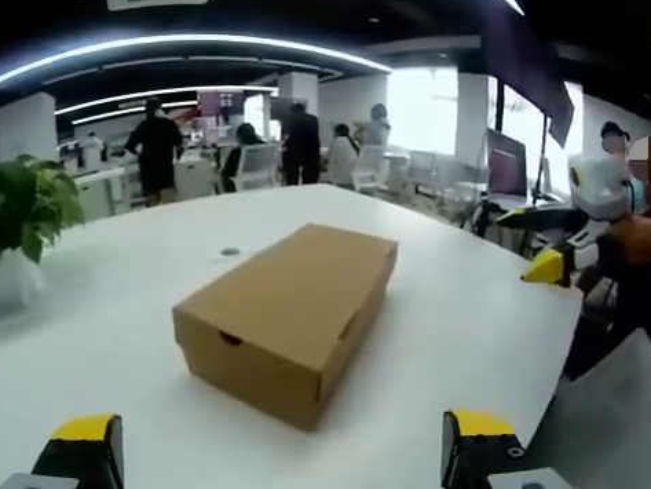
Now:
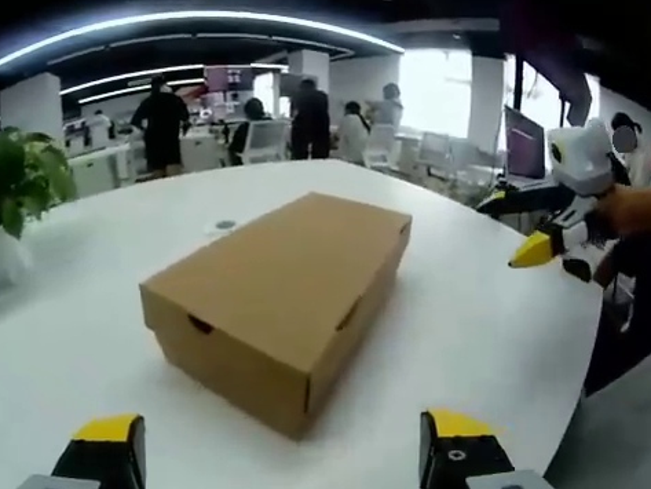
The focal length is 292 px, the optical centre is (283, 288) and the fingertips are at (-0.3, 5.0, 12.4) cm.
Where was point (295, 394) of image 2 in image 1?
[306, 392]
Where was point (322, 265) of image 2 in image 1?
[325, 289]
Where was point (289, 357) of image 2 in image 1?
[304, 359]
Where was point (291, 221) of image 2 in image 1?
[295, 251]
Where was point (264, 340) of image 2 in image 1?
[284, 348]
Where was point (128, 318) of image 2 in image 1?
[147, 338]
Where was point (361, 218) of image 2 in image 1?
[355, 246]
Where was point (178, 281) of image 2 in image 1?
[206, 305]
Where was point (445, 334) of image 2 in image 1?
[431, 341]
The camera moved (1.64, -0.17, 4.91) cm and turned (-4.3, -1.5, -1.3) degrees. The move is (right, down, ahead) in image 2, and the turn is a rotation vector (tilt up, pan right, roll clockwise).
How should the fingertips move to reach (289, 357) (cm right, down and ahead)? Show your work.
Same point in image 1: (304, 359)
Lens distortion: small
Corrected for the turn = (304, 359) rotated by (4.3, 1.5, 1.3) degrees = (310, 337)
Disparity in x = 310 - 289 = 21 px
Pixels from centre = 310 - 283 = 27 px
Depth = (focal length · move right - pixels from centre · move ahead) / disparity = (292 · 1.64 - 27 · 4.91) / 21 = (478.88 - 132.57) / 21 = 346.31 / 21 = 16.5 cm
Right of the camera = (x - centre x) · depth / focal length = (289 - 283) · 16.5 / 292 = 0.3 cm
Down from the camera = (y - centre y) · depth / focal length = (357 - 288) · 16.5 / 292 = 3.9 cm
From the fingertips = (right, down, depth) - fingertips = (0.3, 3.9, 16.5) - (-0.3, 5.0, 12.4) = (0.6, -1.1, 4.1) cm
Between the fingers? no
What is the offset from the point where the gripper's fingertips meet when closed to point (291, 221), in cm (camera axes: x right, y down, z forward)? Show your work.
Same point in image 1: (295, 251)
Lens distortion: too large to triangulate
Depth by eye ≈ 32.1 cm
Right of the camera ≈ 0.8 cm
Down from the camera ≈ -7.5 cm
From the fingertips = (right, down, depth) - fingertips = (0.8, -7.5, 32.1) - (-0.3, 5.0, 12.4) = (1.1, -12.5, 19.7) cm
Between the fingers? no
